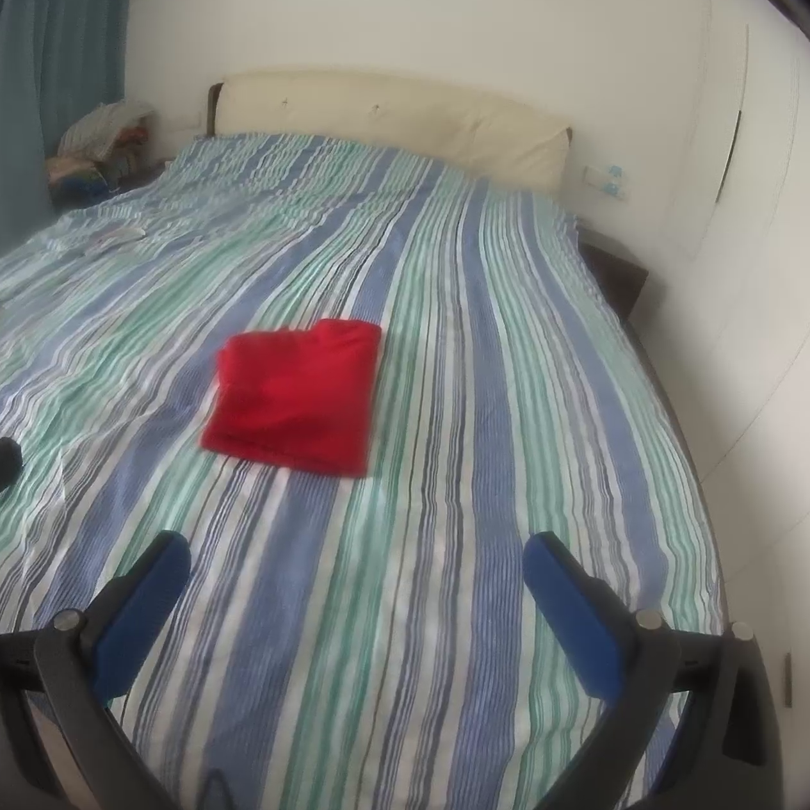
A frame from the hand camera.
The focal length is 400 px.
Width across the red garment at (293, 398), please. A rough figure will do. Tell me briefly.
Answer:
It measures about 7 inches.
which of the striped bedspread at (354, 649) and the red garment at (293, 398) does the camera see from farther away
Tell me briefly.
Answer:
Probably the red garment.
